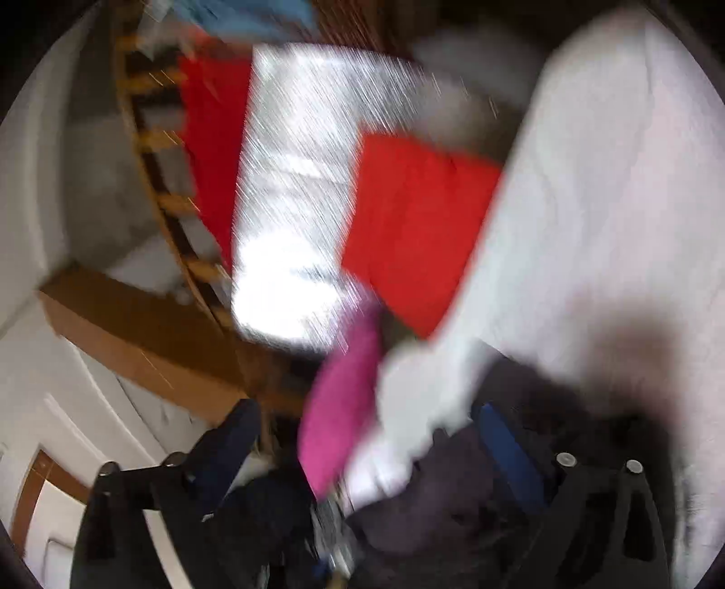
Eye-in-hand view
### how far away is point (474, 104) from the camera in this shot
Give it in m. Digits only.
0.500

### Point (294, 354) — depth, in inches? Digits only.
41.4

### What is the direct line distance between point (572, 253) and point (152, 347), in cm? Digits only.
136.3

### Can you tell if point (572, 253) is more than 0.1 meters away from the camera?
Yes.

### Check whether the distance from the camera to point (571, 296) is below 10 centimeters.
No.

